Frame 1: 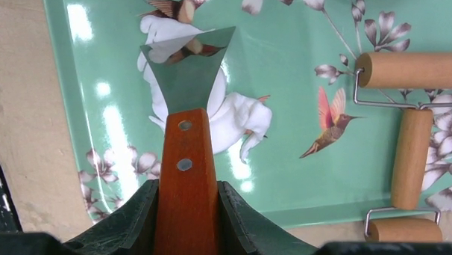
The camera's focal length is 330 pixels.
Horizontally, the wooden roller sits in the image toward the right.
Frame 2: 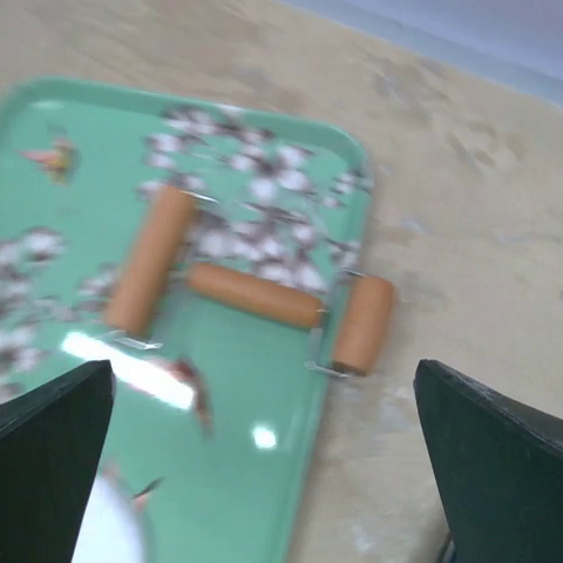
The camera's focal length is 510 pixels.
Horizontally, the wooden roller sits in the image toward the left.
